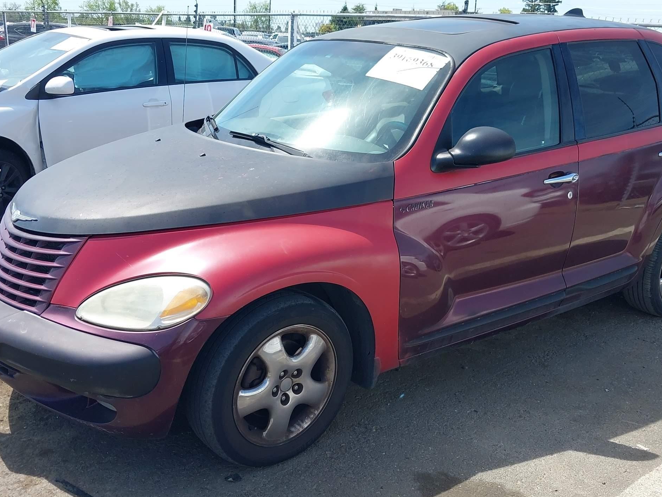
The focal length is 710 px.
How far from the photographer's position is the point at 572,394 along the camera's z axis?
3.85 m

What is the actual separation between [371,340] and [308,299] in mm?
426

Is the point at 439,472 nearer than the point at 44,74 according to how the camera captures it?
Yes

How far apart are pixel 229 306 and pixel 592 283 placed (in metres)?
2.38

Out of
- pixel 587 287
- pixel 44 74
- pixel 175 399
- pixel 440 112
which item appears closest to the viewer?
pixel 175 399

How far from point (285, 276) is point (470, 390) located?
60.1 inches

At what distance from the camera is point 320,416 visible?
10.4ft

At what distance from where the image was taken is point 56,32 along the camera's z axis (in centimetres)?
722

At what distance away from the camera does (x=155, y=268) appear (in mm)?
2754

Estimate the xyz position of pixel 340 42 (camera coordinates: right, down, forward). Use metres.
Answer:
(0.06, -1.19, 4.12)

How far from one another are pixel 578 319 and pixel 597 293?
27.8 inches

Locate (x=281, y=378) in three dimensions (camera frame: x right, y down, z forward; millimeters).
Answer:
(-207, 542, 2975)

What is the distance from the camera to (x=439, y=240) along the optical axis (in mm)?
3336

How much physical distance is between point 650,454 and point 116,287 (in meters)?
2.53

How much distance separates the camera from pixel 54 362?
2.67m

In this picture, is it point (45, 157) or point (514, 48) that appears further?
point (45, 157)

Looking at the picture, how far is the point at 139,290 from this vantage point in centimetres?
272

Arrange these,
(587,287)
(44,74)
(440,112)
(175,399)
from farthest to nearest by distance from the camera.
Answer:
1. (44,74)
2. (587,287)
3. (440,112)
4. (175,399)

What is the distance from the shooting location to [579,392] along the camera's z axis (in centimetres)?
387

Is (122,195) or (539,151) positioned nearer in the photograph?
(122,195)

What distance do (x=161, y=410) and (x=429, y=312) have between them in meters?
1.33

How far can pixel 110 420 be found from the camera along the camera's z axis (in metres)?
2.77

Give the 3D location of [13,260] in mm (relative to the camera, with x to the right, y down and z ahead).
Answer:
(-1345, 51, 3041)
